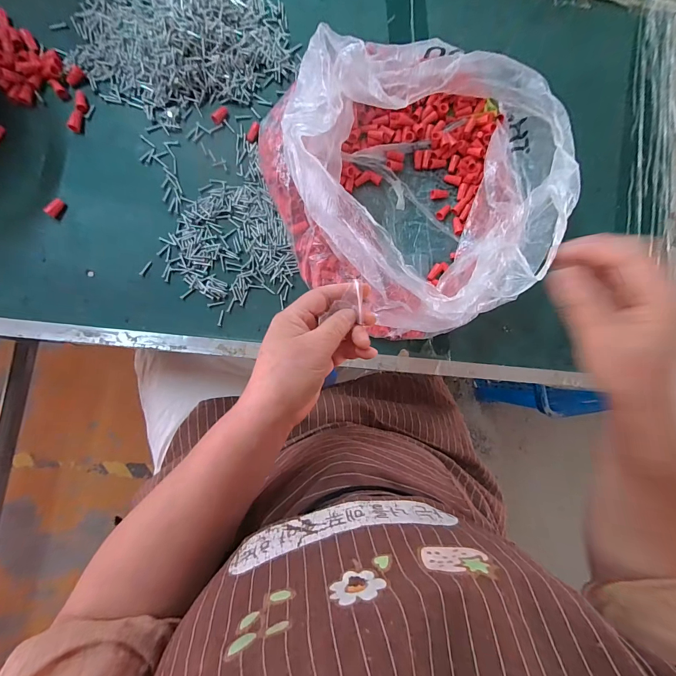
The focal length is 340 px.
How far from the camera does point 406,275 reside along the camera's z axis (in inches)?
12.76

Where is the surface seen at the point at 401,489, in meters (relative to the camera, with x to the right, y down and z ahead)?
(0.058, 0.137, 0.303)

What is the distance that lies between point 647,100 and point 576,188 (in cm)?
31.9

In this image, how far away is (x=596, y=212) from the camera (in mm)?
486

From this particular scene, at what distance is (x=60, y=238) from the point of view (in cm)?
40.3

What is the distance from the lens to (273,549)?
22.9 cm

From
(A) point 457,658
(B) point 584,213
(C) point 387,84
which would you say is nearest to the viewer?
(A) point 457,658

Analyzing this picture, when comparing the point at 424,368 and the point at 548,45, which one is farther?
the point at 548,45

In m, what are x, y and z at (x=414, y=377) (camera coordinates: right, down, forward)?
(0.124, 0.064, 0.541)

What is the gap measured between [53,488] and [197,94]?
1249mm

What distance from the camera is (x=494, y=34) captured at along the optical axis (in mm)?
488

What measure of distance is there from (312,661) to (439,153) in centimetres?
52.2

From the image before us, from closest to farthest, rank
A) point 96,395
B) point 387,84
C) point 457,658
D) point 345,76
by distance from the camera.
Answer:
point 457,658, point 345,76, point 387,84, point 96,395

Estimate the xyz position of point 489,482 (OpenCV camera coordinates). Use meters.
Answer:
(0.218, 0.209, 0.484)

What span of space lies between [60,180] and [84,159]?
3.9 centimetres

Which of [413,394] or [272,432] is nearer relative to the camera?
[272,432]

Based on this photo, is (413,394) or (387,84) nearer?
(387,84)

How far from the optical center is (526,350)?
450 mm

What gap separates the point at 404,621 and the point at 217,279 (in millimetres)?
379

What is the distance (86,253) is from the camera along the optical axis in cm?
40.7

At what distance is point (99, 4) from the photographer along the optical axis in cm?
41.9

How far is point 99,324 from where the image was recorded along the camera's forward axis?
404 millimetres

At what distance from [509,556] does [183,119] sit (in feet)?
1.818
